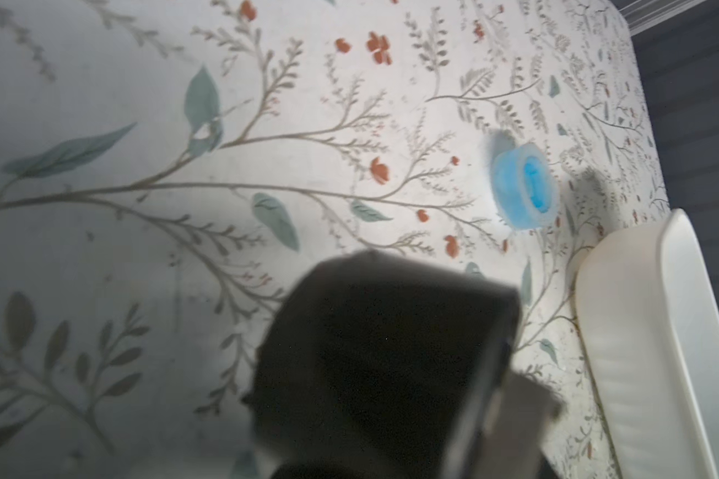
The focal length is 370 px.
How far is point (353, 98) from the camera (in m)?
0.167
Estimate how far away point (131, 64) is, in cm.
10.8
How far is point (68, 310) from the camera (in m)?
0.089
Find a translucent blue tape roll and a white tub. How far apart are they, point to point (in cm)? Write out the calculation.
Translucent blue tape roll: at (520, 179), depth ≈ 22.4 cm
White tub: at (649, 321), depth ≈ 23.6 cm
Gap in the image plane ≈ 12.0 cm
Depth gap = 23.6 − 22.4 = 1.2 cm
Total distance = √(gap in the image plane² + depth gap²) = √(12.0² + 1.2²) = 12.1 cm
